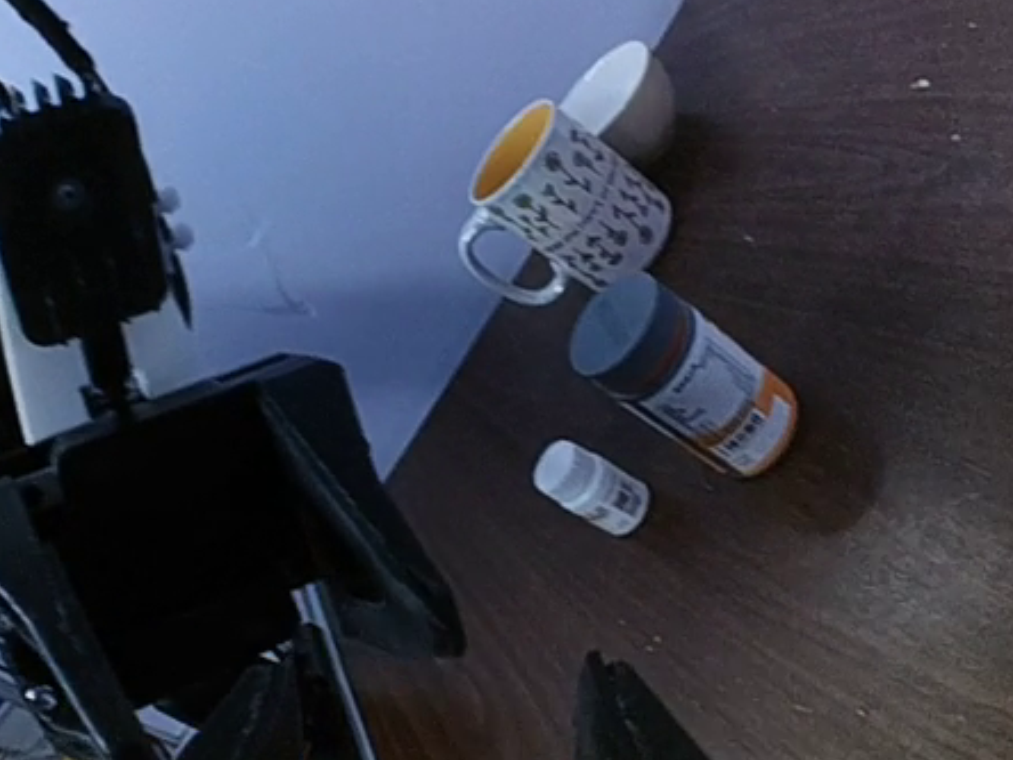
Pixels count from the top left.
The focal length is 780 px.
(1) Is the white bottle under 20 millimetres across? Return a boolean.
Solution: false
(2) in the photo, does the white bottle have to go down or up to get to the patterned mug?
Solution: up
